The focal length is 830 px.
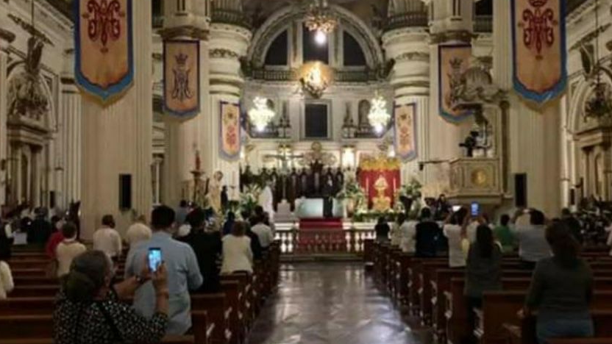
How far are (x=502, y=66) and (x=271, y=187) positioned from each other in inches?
958

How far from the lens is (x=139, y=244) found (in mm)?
5505

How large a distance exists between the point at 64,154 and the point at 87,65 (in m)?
12.3

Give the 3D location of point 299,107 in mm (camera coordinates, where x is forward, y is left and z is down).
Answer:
(43878, 370, -3416)

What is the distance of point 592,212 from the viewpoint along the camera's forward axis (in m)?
21.2

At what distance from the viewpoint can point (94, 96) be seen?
13.2 meters

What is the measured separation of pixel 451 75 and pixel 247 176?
18.6m

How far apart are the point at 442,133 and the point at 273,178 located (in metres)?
16.9

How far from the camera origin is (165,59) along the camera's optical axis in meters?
20.4

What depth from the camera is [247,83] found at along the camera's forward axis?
140 feet

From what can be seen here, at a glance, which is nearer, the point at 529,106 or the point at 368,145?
the point at 529,106

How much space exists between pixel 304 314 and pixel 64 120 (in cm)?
1470

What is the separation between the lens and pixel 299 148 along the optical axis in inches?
1710

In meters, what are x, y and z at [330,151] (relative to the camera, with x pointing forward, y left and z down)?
(43.55, -1.30, -1.07)

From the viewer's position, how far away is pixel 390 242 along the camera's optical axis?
775 inches

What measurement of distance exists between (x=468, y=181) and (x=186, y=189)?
811cm

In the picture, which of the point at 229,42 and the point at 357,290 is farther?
the point at 229,42

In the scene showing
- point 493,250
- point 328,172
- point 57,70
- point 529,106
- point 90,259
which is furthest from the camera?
point 328,172

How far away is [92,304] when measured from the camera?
3.72m

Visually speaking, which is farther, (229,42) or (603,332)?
(229,42)

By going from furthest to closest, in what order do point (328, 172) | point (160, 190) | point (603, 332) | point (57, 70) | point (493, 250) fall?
1. point (328, 172)
2. point (160, 190)
3. point (57, 70)
4. point (493, 250)
5. point (603, 332)

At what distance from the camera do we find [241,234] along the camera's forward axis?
10811 mm

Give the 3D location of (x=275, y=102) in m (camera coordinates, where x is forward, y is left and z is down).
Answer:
(43.72, 1.61, -3.67)
